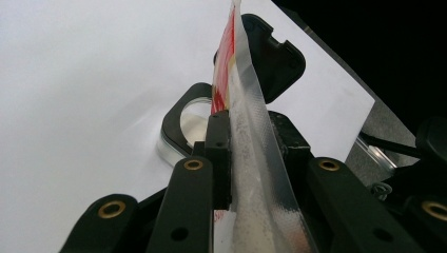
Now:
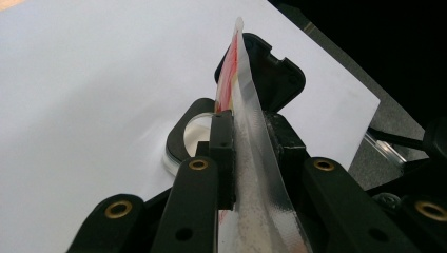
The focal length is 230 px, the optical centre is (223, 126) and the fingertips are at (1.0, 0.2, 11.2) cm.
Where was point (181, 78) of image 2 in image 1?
[179, 66]
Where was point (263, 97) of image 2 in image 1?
[263, 82]
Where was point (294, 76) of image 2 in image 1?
[294, 60]
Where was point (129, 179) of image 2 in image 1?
[123, 166]
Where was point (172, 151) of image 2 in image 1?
[168, 133]
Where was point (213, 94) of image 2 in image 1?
[210, 78]
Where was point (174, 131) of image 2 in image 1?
[170, 113]
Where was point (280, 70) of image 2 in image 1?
[281, 53]
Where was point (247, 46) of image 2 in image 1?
[246, 27]
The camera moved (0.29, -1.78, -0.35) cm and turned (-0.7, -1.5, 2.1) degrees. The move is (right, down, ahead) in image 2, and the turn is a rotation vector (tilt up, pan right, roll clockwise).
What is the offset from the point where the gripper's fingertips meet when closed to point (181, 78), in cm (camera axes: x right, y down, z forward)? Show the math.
Match in image 1: (179, 66)
Lens distortion: small
Corrected for the turn = (179, 66) rotated by (0.7, 1.5, -2.1) degrees = (183, 65)
Parallax in y = 65 - 78 = -13 px
Pixels from centre = 65 - 126 = -61 px
Depth = (focal length * move down - pixels from centre * move ahead) / parallax = (230 * (-1.78) - (-61) * (-0.35)) / (-13) = (-409.4 - 21.35) / (-13) = -430.75 / (-13) = 33.1 cm
Right of the camera = (x - centre x) * depth / focal length = (181 - 223) * 33.1 / 230 = -6.0 cm
Down from the camera = (y - centre y) * depth / focal length = (78 - 126) * 33.1 / 230 = -6.9 cm
Offset = (right, down, depth) - fingertips = (-6.0, -6.9, 33.1) - (1.0, 0.2, 11.2) = (-7.0, -7.1, 21.9) cm
Between the fingers? no
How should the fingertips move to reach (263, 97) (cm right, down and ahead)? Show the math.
Match in image 1: (263, 82)
Lens distortion: small
Corrected for the turn = (263, 82) rotated by (0.7, 1.5, -2.1) degrees = (268, 77)
Parallax in y = 77 - 97 = -20 px
Pixels from centre = 77 - 126 = -49 px
Depth = (focal length * move down - pixels from centre * move ahead) / parallax = (230 * (-1.78) - (-49) * (-0.35)) / (-20) = (-409.4 - 17.15) / (-20) = -426.55 / (-20) = 21.3 cm
Right of the camera = (x - centre x) * depth / focal length = (263 - 223) * 21.3 / 230 = 3.7 cm
Down from the camera = (y - centre y) * depth / focal length = (97 - 126) * 21.3 / 230 = -2.7 cm
Offset = (right, down, depth) - fingertips = (3.7, -2.7, 21.3) - (1.0, 0.2, 11.2) = (2.7, -2.9, 10.1) cm
Between the fingers? no
